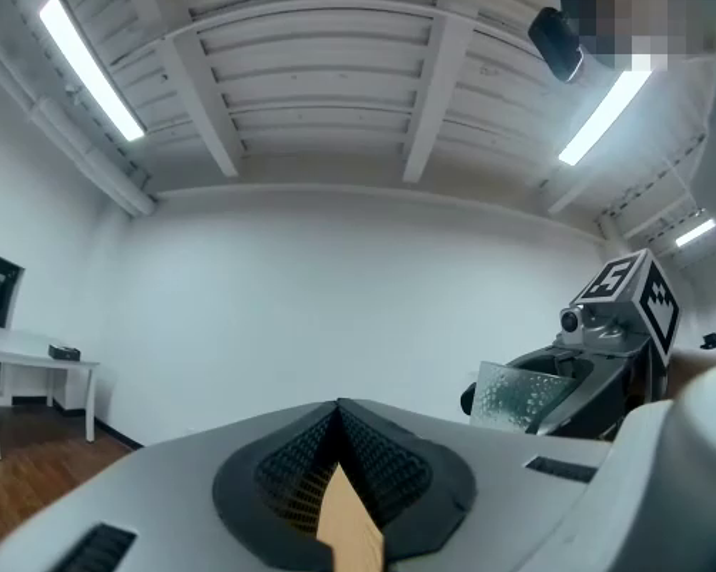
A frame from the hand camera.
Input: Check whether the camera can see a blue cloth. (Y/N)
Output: N
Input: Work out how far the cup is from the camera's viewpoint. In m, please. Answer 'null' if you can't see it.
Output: around 0.11 m
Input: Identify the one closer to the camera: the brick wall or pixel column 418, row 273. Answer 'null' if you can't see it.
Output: null
